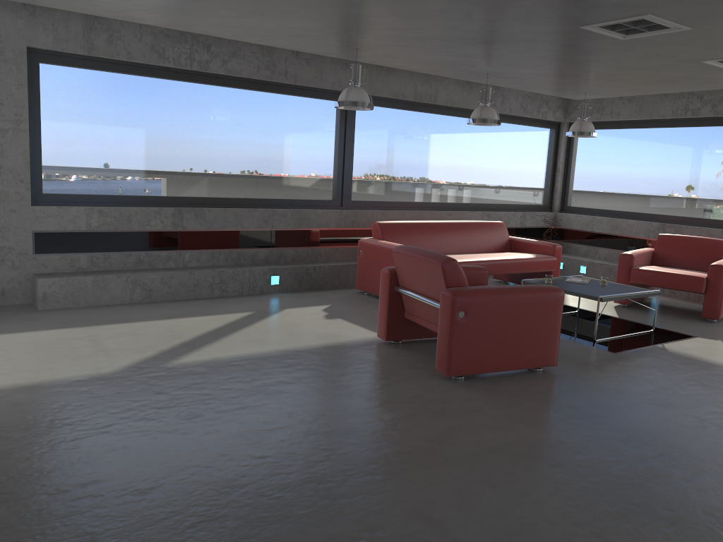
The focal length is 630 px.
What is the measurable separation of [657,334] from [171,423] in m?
4.98

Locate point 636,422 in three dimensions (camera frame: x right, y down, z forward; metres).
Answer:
(1.74, 0.96, 3.95)

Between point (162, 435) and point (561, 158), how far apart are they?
345 inches

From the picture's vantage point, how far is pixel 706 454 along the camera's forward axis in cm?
353

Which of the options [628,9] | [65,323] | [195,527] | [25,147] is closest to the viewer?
[195,527]

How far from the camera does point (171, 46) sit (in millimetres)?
6598

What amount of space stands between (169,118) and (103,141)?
2.44 feet

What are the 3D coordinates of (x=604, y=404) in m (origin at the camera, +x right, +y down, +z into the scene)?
(1.64, 0.91, 4.24)

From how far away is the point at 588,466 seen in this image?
3294 millimetres

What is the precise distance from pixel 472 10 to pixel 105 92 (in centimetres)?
396

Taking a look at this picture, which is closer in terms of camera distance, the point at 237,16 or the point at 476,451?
the point at 476,451

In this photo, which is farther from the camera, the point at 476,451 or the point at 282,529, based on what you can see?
the point at 476,451

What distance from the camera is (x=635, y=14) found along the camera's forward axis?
4.32m

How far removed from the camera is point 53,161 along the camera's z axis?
20.6ft

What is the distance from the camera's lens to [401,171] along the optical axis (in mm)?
8770

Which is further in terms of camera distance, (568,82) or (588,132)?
(588,132)

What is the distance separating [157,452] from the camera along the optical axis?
3189mm

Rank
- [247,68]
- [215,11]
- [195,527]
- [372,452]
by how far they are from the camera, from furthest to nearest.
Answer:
1. [247,68]
2. [215,11]
3. [372,452]
4. [195,527]

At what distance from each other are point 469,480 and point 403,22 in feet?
11.5

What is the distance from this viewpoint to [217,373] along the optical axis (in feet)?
14.6

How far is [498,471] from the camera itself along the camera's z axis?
3191mm

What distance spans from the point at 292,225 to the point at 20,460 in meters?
5.02

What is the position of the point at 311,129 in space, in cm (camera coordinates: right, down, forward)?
(-63, -178, 786)
